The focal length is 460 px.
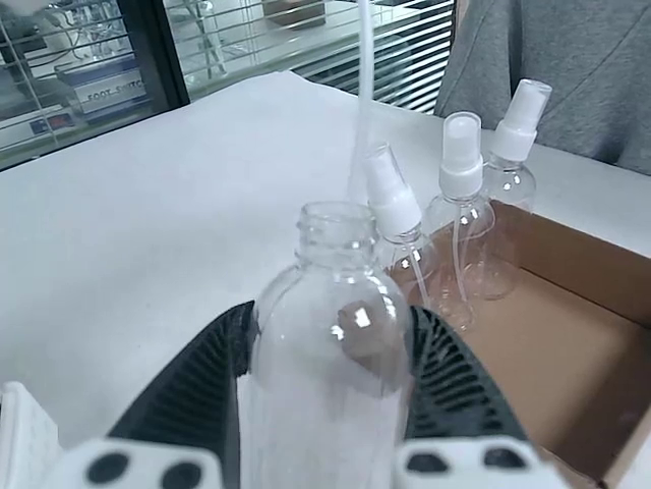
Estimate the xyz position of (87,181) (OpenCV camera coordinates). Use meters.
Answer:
(-0.272, -0.069, 0.545)

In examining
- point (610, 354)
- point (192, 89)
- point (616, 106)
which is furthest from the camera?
point (192, 89)

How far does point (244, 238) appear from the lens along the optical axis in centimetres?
43.1

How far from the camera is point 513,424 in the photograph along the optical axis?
0.08m

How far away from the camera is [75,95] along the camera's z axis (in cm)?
76.1

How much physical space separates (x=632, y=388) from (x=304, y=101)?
21.89 inches

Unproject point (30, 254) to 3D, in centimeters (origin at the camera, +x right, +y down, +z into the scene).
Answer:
(-27.5, 1.2, 44.0)

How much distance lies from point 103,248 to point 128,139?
254 millimetres

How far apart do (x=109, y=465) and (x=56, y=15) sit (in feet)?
2.69

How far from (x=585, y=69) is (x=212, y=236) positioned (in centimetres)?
37.8

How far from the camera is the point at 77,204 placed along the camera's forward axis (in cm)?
50.5

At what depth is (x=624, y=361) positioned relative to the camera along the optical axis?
11.33 inches

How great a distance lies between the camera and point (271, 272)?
0.39 metres

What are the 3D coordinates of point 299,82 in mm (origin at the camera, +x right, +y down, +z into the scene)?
(-33, -263, 766)

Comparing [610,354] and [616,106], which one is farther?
[616,106]

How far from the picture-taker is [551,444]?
252 millimetres

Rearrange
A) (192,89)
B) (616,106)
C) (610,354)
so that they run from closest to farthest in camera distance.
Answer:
(610,354), (616,106), (192,89)

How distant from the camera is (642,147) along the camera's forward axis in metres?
0.42

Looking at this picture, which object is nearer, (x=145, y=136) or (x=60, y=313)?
(x=60, y=313)

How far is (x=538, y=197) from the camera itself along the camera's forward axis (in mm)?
437

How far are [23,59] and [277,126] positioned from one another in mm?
420

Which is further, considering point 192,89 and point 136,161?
point 192,89

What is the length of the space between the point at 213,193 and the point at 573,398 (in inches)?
14.90
